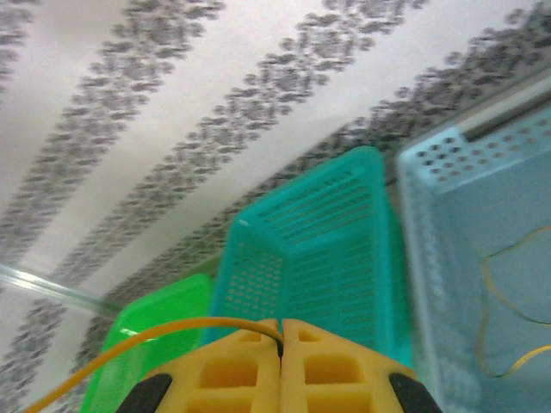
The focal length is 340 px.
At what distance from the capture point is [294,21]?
1.122ft

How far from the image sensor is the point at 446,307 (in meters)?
0.295

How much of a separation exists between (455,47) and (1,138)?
1.966ft

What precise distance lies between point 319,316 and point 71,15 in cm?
44.6

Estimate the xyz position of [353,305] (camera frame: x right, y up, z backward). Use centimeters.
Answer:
(9.5, -11.7, -41.3)

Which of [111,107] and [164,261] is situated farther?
[164,261]

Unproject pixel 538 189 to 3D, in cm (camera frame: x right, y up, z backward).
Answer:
(25.4, 2.0, -32.3)

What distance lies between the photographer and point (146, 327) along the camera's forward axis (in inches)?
28.32

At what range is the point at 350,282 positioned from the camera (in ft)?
1.424

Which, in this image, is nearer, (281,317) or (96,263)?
(281,317)

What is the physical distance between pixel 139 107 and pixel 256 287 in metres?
0.290

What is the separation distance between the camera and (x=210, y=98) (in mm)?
415

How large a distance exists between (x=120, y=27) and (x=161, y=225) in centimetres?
34.7

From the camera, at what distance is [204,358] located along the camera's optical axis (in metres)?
0.070

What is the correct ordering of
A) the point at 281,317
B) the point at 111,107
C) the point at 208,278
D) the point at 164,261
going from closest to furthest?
the point at 111,107 < the point at 281,317 < the point at 208,278 < the point at 164,261

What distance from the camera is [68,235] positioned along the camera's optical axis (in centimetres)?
65.6

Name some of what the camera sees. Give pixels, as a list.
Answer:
- thin yellow cable [172, 330]

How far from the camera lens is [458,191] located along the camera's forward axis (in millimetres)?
384
